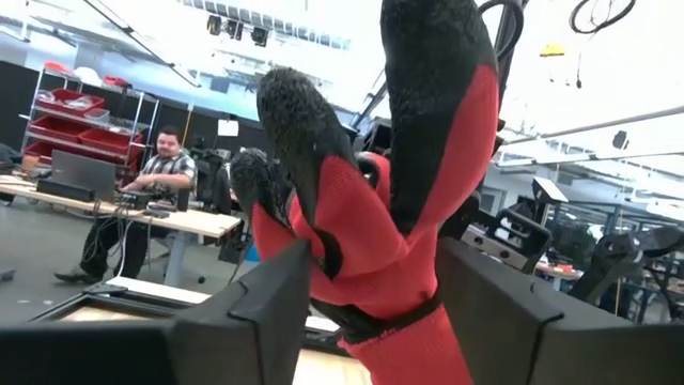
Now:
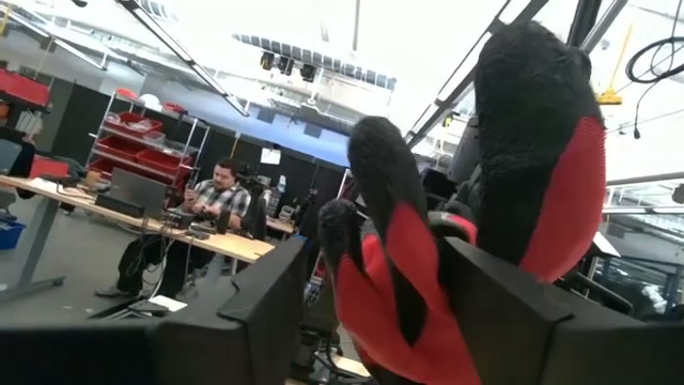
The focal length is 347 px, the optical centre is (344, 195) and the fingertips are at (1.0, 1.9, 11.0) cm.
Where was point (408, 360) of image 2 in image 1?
[331, 291]
